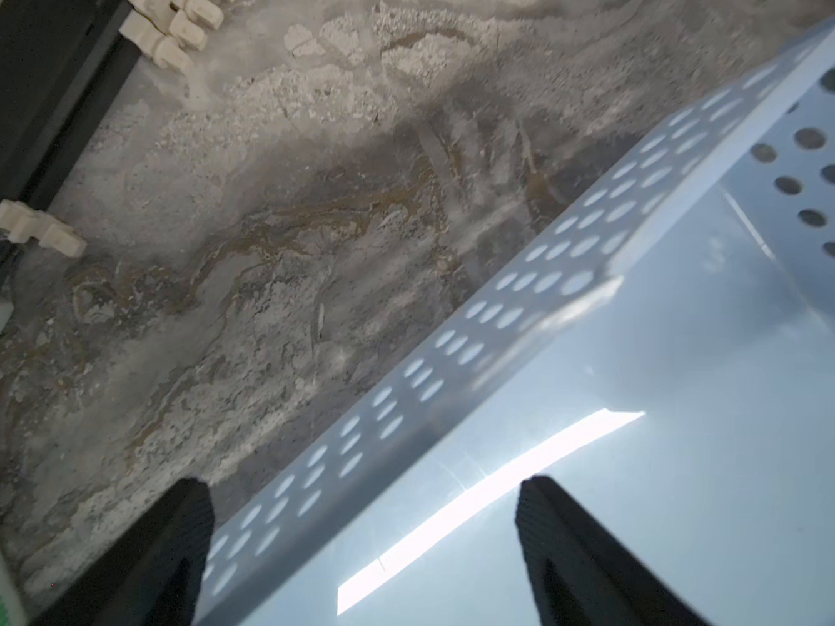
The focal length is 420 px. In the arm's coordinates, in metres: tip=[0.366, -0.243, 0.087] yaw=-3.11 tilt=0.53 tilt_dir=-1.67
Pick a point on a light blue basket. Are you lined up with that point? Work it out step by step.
Light blue basket: at (743, 296)
Spot straight below the gripper: (366, 500)
Gap right in the picture ~ 0.166 m
Gap up in the picture ~ 0.045 m
Picture right, in the arm's axes = (cos(yaw), sin(yaw)) = (cos(-3.11), sin(-3.11)) = (-1.000, -0.032)
Picture up, in the arm's axes = (-sin(yaw), cos(yaw)) = (0.032, -1.000)
Move = gap right * picture right + gap up * picture up = 0.166 * (-1.000, -0.032) + 0.045 * (0.032, -1.000) = (-0.165, -0.050) m
Goal = tip + move = (0.366, -0.243) + (-0.165, -0.050) = (0.201, -0.293) m
Length of the move = sqrt((-0.165)**2 + (-0.050)**2) = 0.172 m
Lined up (within 0.02 m)? 0.172 >= 0.02, so no
